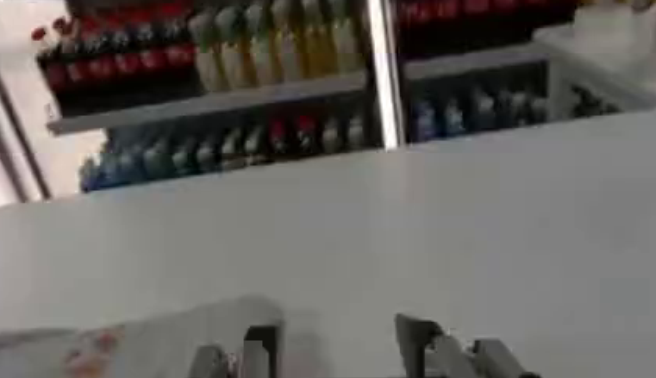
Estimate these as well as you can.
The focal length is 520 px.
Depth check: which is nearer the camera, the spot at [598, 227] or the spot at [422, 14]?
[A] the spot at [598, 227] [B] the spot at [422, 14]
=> A
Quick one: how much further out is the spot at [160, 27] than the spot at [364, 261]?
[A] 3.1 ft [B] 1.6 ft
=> A
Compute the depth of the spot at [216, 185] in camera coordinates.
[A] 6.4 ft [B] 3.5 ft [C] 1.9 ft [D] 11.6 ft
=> C
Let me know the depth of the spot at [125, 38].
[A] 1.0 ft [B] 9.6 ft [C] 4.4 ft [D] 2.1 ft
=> C
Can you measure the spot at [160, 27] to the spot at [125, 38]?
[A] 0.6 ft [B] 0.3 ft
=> B
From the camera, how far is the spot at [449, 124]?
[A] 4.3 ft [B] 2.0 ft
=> A
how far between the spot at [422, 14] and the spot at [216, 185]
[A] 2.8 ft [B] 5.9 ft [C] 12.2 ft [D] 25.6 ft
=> A
